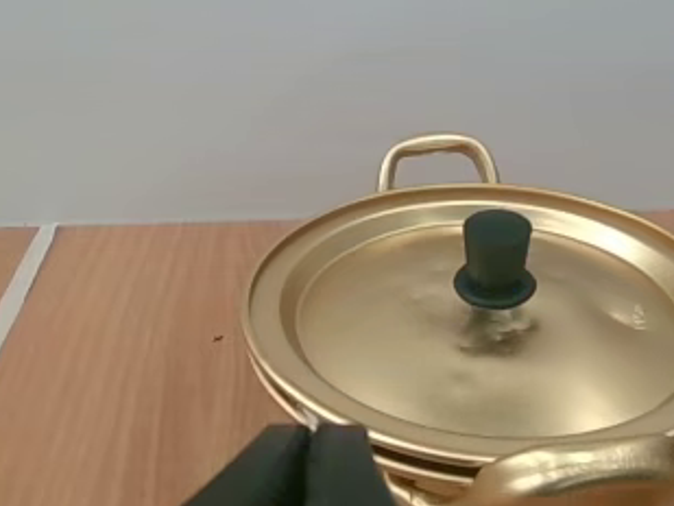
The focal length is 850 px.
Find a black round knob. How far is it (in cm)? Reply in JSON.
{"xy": [494, 280], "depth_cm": 27.8}
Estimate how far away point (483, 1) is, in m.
0.439
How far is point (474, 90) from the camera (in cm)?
46.5
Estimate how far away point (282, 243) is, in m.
0.319
